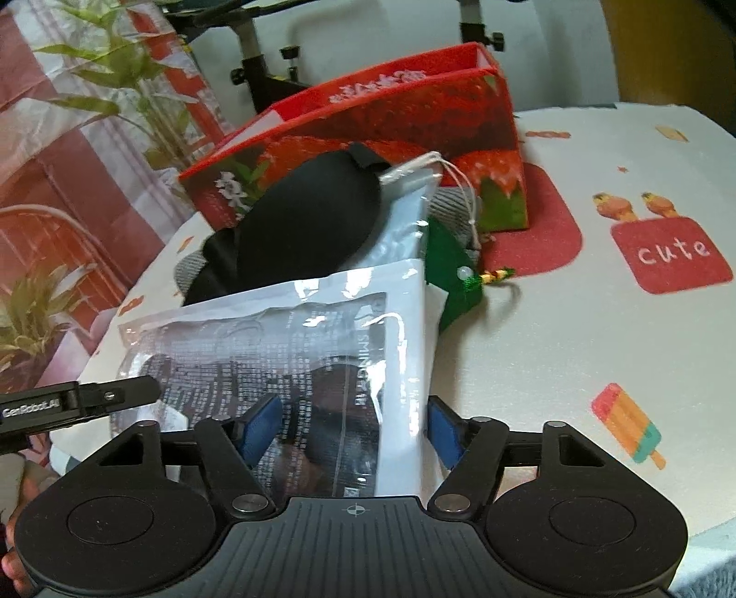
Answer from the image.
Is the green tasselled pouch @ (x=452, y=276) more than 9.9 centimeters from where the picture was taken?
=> Yes.
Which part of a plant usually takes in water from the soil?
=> The roots
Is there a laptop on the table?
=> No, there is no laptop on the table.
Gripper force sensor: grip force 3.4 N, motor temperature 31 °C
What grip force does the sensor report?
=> 3.4 N
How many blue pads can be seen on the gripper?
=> There are two blue pads on the gripper.
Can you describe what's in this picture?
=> A black gripper is holding a shiny plastic packet on a pale table printed with treats, with a black item, a silvery pouch, something green and an open red box behind it.
